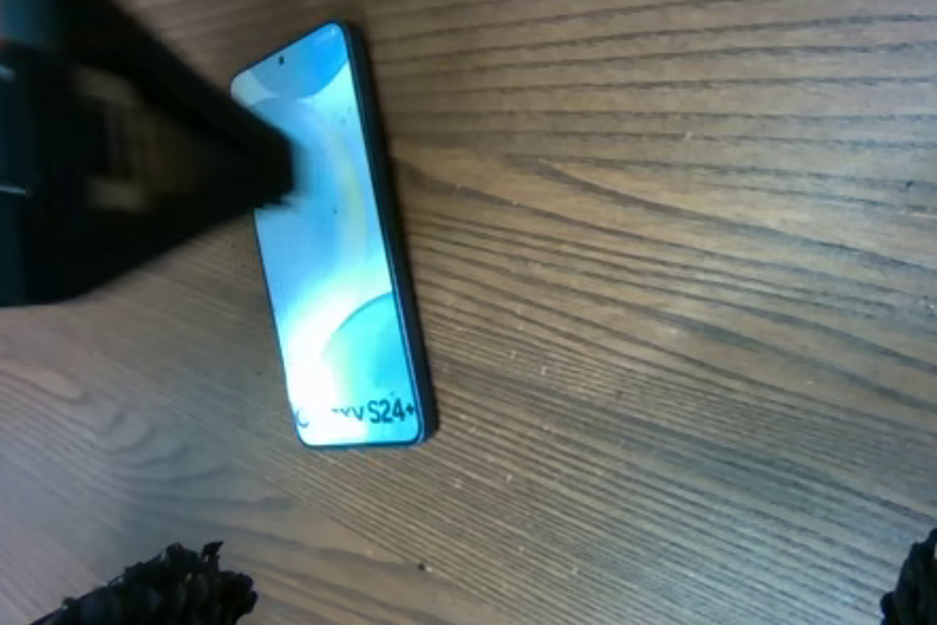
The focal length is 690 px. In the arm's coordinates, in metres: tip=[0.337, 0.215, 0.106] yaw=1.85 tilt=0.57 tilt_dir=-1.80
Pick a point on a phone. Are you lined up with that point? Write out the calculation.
Phone: at (329, 238)
Going straight down, the gripper lands at: (764, 404)
Offset right in the image ≈ -0.166 m
Offset up in the image ≈ 0.045 m
Image right, in the arm's axes = (cos(yaw), sin(yaw)) = (cos(1.85), sin(1.85)) = (-0.276, 0.961)
Image up, in the arm's axes = (-sin(yaw), cos(yaw)) = (-0.961, -0.276)
Move = offset right × image right + offset up × image up = -0.166 × (-0.276, 0.961) + 0.045 × (-0.961, -0.276) = (0.003, -0.172) m
Goal = tip + move = (0.337, 0.215) + (0.003, -0.172) = (0.340, 0.043) m
Distance to move = √(0.003² + (-0.172)²) = 0.172 m
Lined up (within 0.02 m)? 0.172 ≥ 0.02, so no
